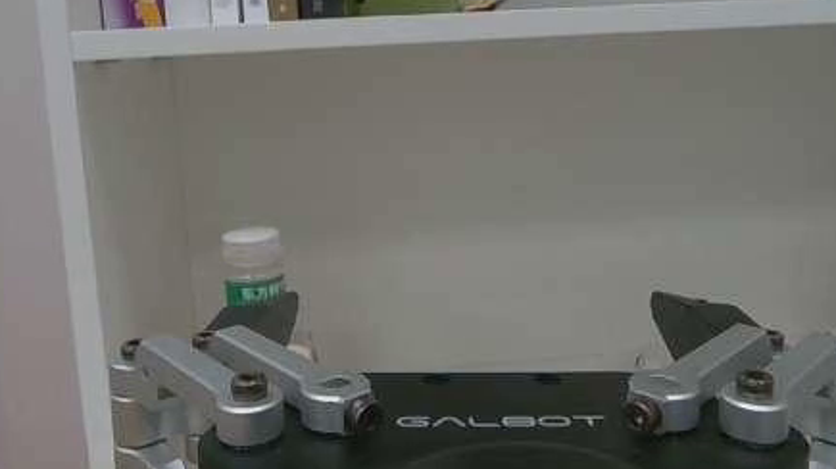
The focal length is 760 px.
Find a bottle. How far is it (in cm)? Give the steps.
Position in the image: (252, 252)
Edge pixels: (229, 268), (280, 264)
Size in pixels = sqrt((280 - 229)^2 + (268 - 264)^2) = 51 px
Actual size: about 3.4 cm
Distance from the camera = focal length * actual size / size in pixels = 760 * 3.4 / 51 = 50.7 cm
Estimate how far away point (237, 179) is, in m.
0.73
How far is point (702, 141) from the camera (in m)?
0.77
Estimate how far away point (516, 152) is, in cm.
75.1
